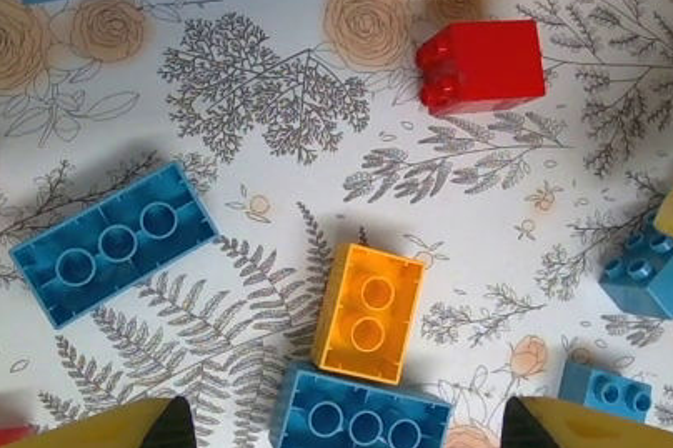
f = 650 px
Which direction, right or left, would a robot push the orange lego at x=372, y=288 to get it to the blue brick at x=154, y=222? left
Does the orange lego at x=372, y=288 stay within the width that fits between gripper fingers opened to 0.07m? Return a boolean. true
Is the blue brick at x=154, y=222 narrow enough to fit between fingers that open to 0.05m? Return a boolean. true
